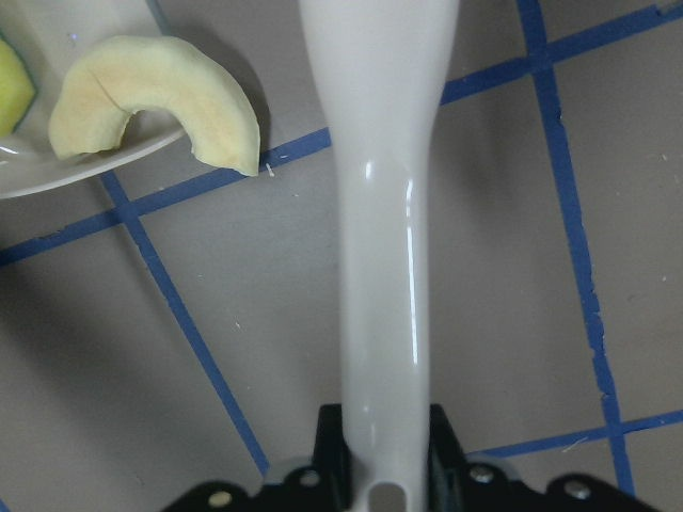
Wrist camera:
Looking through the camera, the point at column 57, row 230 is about 302 mm away.
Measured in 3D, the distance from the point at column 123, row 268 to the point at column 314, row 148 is 143 mm.
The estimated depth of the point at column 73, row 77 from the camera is 235 mm.
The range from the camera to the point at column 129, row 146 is 261 mm.
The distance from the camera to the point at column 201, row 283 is 306 mm.
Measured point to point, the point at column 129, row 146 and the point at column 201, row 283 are 90 mm apart.
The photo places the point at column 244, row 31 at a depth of 249 mm.
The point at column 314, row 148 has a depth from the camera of 268 mm.
